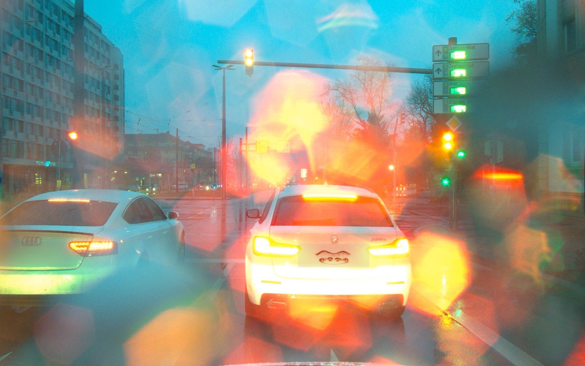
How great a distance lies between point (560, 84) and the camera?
56.6ft

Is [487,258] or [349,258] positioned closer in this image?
[349,258]

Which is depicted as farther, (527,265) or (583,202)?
(583,202)

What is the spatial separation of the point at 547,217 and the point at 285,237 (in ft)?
53.1

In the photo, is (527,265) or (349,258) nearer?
(349,258)

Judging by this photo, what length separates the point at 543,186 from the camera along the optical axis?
18466mm

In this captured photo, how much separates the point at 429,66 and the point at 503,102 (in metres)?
2.63

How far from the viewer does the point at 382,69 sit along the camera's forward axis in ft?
55.0

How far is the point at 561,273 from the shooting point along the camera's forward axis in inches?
329

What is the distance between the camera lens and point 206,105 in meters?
44.1

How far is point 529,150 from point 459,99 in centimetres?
268

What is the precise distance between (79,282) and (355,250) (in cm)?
279

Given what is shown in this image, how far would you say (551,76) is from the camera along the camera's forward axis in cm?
1790

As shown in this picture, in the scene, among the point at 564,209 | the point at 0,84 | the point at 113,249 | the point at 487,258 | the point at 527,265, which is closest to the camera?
the point at 113,249

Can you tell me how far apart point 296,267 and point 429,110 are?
12.8 meters

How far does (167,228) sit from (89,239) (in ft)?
7.23

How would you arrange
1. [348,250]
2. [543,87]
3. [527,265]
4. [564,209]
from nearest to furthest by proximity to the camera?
[348,250], [527,265], [564,209], [543,87]

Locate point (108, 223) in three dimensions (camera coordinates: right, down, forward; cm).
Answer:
(-208, 46, 544)

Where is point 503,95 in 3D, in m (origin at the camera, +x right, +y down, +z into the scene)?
(6.68, -2.60, 15.95)

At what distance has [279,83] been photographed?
6829 centimetres

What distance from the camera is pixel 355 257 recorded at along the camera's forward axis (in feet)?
15.8

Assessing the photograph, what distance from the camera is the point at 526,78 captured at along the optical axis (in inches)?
616

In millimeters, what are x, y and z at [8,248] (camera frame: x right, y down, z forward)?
(-2907, 652, 4949)
